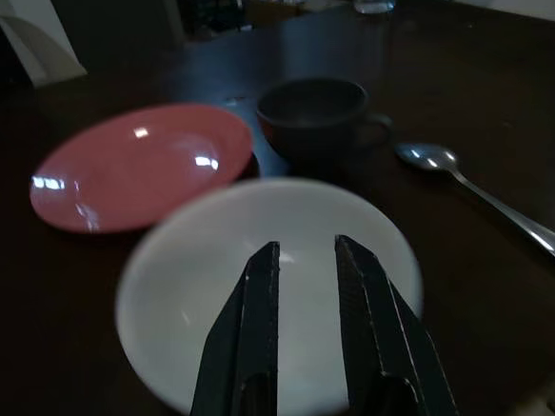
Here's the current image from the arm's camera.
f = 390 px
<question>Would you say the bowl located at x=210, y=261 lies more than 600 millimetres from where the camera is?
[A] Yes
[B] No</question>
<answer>B</answer>
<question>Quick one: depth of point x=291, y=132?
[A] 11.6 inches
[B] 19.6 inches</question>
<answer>A</answer>
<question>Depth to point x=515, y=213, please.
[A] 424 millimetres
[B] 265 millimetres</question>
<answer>B</answer>
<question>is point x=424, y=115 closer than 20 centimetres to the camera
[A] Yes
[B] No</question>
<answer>B</answer>
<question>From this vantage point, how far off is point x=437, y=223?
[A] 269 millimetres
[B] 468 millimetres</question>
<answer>A</answer>
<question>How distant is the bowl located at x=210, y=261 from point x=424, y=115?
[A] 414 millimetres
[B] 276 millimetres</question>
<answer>B</answer>
